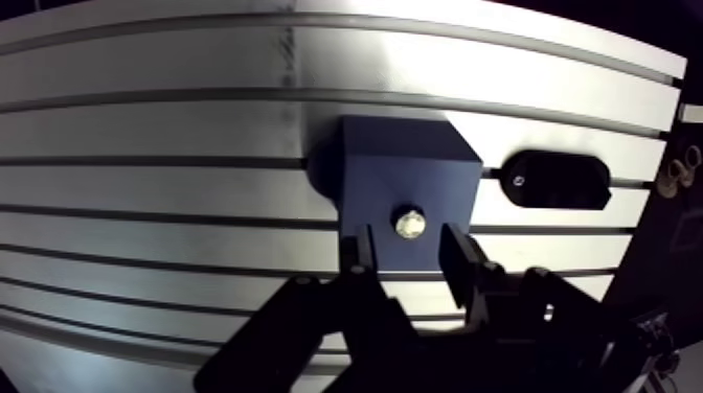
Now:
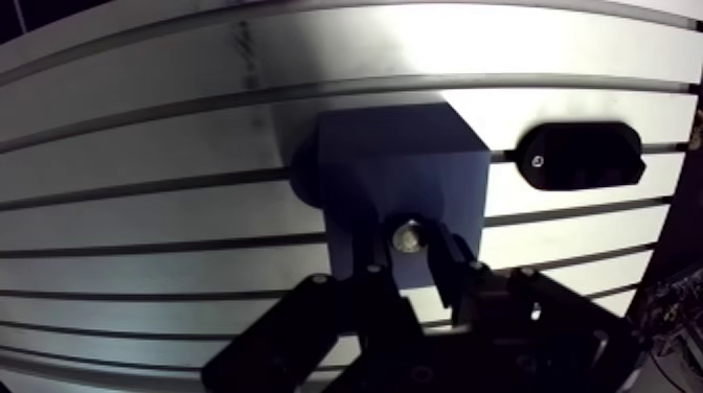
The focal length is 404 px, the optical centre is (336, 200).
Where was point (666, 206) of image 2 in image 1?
[629, 236]
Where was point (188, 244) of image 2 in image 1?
[202, 217]
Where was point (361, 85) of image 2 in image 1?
[379, 97]
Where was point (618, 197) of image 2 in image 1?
[586, 221]
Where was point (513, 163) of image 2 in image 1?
[497, 180]
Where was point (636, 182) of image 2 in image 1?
[602, 208]
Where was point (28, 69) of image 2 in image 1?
[78, 35]
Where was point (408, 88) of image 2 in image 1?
[418, 105]
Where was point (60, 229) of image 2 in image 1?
[78, 190]
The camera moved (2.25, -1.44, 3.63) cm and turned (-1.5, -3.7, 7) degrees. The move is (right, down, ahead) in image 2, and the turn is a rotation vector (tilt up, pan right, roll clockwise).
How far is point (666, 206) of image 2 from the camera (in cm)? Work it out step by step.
In image 1: (629, 236)
Lens distortion: too large to triangulate
Depth ≈ 26.2 cm
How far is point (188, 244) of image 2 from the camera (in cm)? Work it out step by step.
In image 1: (202, 217)
Lens distortion: too large to triangulate
Depth ≈ 27.5 cm
